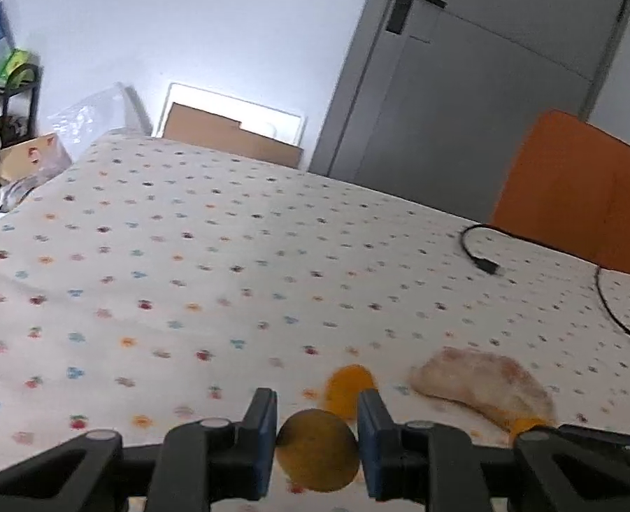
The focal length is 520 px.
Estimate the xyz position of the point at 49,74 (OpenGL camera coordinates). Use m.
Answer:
(-0.930, 0.646, -1.584)

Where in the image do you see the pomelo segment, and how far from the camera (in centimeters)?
(480, 388), 27.0 centimeters

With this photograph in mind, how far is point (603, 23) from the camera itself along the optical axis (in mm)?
1529

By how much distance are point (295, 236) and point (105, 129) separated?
1267 mm

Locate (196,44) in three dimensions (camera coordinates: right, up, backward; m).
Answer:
(-0.388, 0.694, -1.577)

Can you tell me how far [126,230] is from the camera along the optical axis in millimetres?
323

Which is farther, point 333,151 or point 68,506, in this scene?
point 333,151

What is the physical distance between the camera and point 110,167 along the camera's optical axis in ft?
1.31

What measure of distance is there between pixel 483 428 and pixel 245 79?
1.57 m

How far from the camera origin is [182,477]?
79 mm

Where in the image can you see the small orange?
(350, 388)

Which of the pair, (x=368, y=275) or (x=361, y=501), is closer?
(x=361, y=501)

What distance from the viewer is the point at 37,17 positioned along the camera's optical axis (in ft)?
4.88

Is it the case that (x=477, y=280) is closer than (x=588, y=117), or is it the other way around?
(x=477, y=280)

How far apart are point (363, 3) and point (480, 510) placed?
169.3 centimetres

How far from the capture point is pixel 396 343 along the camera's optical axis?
12.04 inches

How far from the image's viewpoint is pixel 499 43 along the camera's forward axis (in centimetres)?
157.8

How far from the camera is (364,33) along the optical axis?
156.8 cm

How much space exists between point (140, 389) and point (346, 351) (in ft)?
0.39
